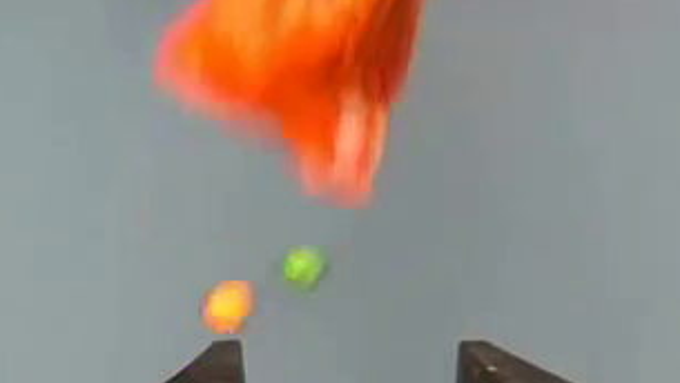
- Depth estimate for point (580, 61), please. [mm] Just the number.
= 337
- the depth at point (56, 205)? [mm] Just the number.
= 278
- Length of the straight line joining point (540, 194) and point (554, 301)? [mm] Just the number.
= 47
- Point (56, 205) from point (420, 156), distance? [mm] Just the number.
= 147
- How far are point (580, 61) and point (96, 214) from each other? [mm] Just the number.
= 220
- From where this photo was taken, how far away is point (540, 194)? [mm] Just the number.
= 294
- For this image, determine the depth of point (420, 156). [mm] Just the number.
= 302
